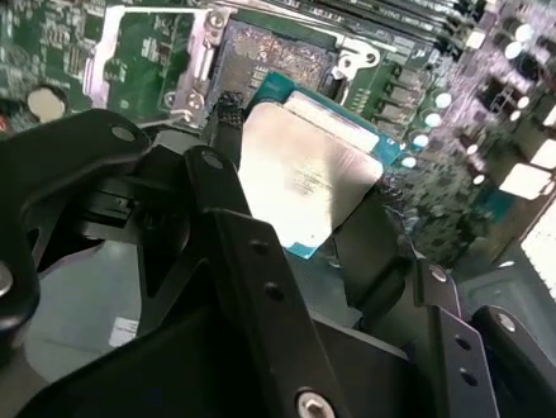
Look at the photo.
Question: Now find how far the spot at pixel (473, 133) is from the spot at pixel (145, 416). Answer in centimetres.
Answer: 27.3 cm.

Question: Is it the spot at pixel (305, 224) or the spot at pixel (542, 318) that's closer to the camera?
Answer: The spot at pixel (305, 224).

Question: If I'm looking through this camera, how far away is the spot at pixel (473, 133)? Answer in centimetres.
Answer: 29.1 cm.

